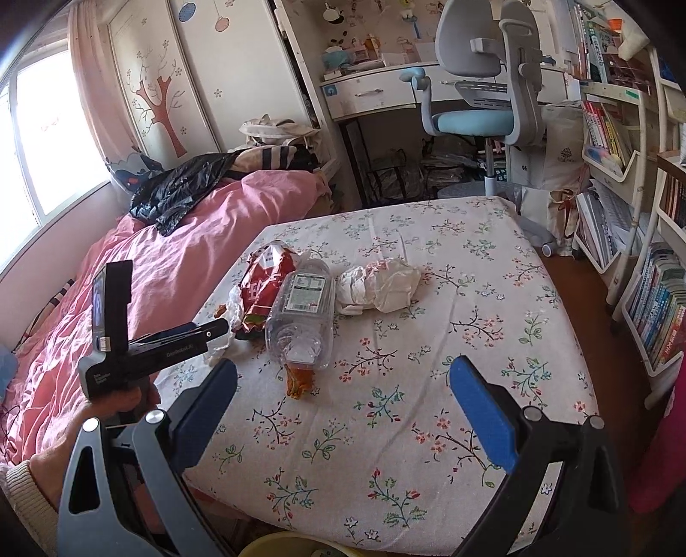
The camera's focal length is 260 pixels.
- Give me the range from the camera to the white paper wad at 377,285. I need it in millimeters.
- Estimated at 283 mm.
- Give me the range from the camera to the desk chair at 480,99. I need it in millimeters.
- Estimated at 553 mm.
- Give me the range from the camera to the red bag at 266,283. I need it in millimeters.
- Estimated at 286 mm.
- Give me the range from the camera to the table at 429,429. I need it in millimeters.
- Estimated at 174 mm.
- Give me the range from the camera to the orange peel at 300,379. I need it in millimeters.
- Estimated at 227 mm.
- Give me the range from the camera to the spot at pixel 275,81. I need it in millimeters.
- Estimated at 957 mm.
